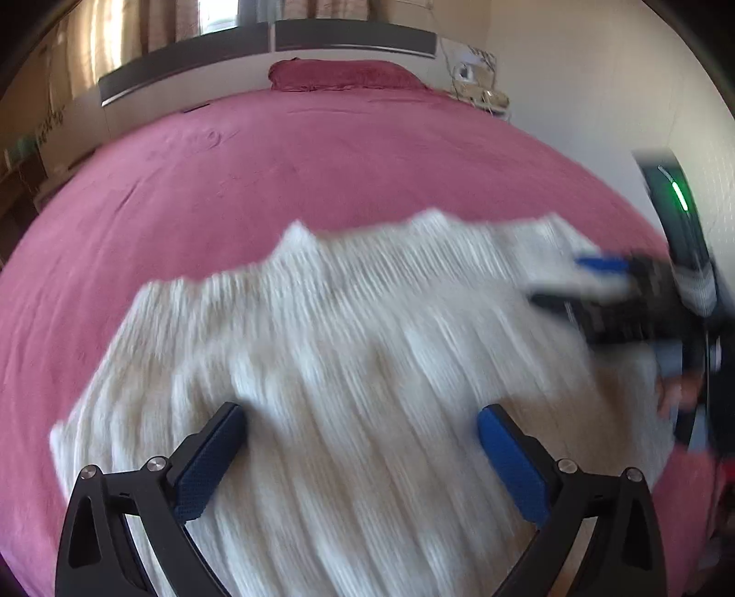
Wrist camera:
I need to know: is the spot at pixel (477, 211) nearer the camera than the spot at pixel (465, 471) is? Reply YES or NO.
NO
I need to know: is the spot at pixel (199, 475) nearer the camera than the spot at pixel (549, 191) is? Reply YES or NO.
YES
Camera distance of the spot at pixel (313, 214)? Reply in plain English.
It's 0.238 m away.
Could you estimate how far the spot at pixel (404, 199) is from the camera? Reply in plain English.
The depth is 0.264 m.
